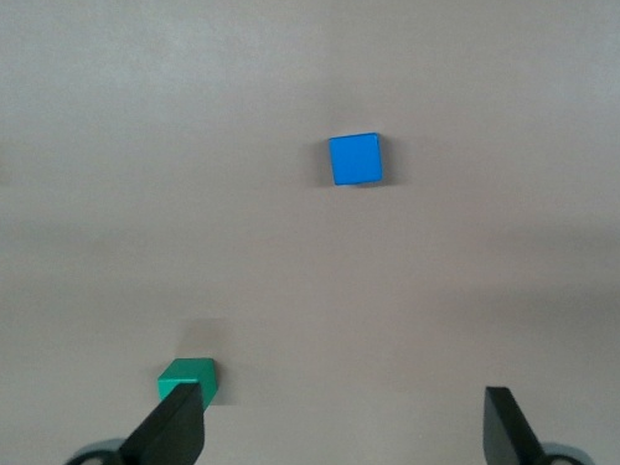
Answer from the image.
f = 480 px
The gripper's remaining advance to be level with the small royal blue matte cube located at <356, 159> is 34.2 cm.
To aim directly at the small royal blue matte cube located at <356, 159>, the end effector must shift, in its own camera frame, up.
